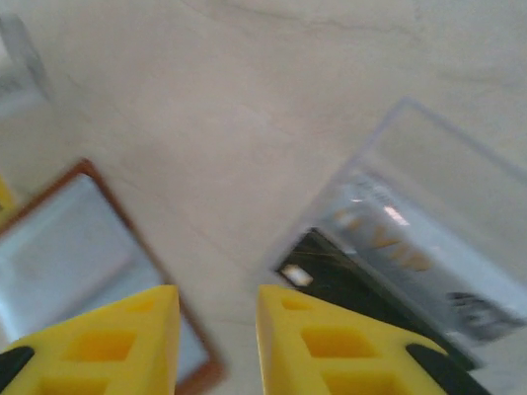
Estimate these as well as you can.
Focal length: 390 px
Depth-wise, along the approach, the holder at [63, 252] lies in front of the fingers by 12.2 centimeters.
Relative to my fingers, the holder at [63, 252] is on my left.
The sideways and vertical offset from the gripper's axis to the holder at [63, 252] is 9.4 centimeters to the left and 8.6 centimeters down.
